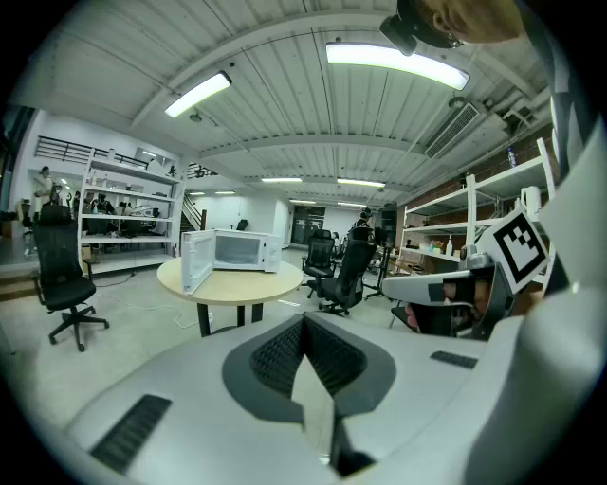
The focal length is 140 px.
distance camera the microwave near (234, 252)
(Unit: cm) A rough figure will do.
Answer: Around 94 centimeters
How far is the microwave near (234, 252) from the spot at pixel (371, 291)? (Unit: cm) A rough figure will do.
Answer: Around 283 centimeters
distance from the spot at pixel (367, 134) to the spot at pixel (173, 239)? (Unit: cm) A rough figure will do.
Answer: Around 454 centimeters
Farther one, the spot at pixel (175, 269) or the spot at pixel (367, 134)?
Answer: The spot at pixel (367, 134)
